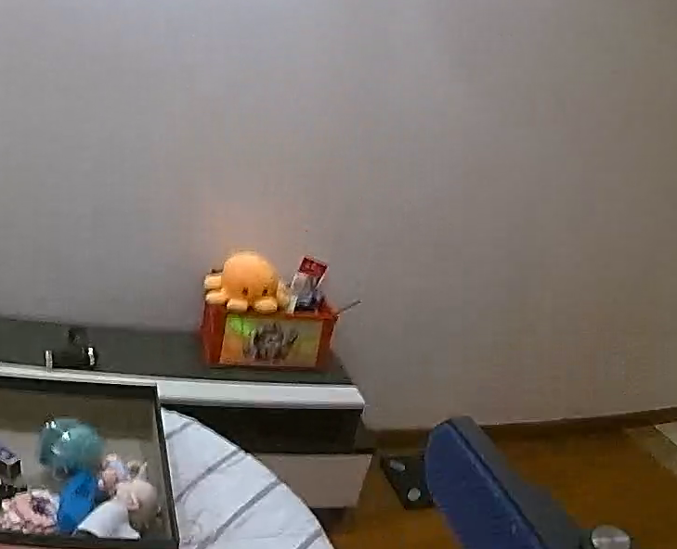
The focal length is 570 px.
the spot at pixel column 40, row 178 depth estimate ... 1.31m.
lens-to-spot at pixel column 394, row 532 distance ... 1.49m.
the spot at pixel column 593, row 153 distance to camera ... 1.87m.
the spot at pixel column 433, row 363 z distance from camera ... 1.89m.
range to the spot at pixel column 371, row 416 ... 1.88m.
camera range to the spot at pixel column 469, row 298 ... 1.86m.
